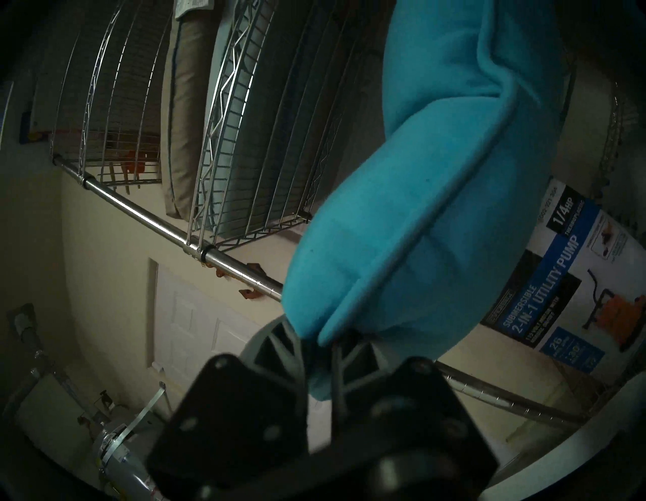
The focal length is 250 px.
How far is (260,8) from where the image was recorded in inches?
9.62

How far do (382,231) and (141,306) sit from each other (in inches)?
64.47

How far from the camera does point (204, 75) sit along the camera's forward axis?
1.173 feet

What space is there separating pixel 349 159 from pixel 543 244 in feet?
2.182

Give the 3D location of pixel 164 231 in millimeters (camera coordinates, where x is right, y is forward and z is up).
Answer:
(-263, 389, 30)

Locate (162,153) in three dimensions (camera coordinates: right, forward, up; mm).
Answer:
(-304, 430, 181)

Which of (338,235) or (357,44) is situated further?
(357,44)

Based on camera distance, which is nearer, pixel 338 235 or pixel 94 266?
pixel 338 235

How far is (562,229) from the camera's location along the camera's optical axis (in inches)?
9.50

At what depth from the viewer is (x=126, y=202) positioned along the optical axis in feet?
1.369

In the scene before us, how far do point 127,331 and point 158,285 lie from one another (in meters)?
0.547

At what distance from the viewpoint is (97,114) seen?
0.578 m

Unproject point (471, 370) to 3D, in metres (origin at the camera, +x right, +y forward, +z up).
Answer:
(0.519, 0.782, -0.422)

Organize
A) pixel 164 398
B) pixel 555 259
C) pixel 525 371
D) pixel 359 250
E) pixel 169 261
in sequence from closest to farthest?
pixel 359 250 → pixel 555 259 → pixel 525 371 → pixel 169 261 → pixel 164 398

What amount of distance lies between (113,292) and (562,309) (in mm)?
1977

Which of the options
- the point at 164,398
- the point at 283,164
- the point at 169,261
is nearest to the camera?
the point at 283,164

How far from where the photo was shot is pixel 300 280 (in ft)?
0.314

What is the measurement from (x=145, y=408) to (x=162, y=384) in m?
0.257

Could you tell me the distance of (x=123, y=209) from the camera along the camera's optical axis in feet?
1.359

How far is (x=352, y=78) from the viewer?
65.6cm

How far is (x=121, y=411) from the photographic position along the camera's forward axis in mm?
1374

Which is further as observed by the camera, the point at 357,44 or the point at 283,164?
the point at 357,44

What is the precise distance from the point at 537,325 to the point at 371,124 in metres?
0.715
